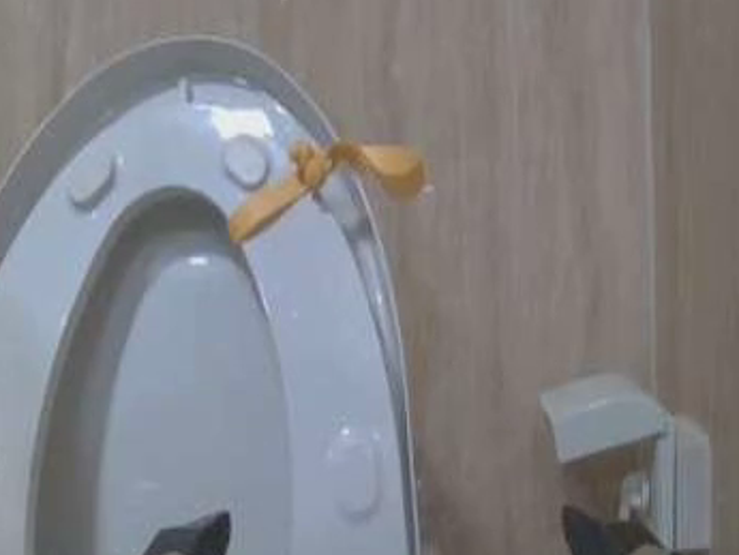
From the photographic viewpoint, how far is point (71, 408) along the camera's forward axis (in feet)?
1.775

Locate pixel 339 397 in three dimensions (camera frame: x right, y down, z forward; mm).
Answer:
(-22, 64, 497)

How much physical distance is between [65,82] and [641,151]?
0.691m

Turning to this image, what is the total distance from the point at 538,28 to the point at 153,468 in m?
0.562

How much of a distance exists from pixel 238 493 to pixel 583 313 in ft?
1.493

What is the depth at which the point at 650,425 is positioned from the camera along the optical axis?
680 mm

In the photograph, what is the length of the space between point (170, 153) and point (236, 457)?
19.0 centimetres

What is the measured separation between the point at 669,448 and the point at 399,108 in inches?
16.04

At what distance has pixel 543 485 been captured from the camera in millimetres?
826

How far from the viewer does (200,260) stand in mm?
575

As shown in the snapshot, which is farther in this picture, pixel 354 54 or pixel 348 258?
pixel 354 54

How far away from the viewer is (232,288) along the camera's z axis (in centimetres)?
56.9

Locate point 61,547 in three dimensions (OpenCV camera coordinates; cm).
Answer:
(-23.8, 15.5, 52.7)

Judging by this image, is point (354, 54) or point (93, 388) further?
point (354, 54)

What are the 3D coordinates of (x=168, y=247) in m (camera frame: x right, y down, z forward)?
(-0.166, -0.019, 0.574)

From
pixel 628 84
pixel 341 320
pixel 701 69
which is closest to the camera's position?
pixel 341 320

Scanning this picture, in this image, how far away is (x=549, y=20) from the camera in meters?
0.818

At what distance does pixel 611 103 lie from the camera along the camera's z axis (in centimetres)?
81.6

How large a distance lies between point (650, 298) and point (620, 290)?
0.036 m

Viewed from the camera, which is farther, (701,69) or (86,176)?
(701,69)

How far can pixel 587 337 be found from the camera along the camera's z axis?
0.819m

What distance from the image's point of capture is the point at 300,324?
1.685 ft

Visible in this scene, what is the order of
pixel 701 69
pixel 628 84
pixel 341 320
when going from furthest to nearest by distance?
pixel 628 84 > pixel 701 69 > pixel 341 320
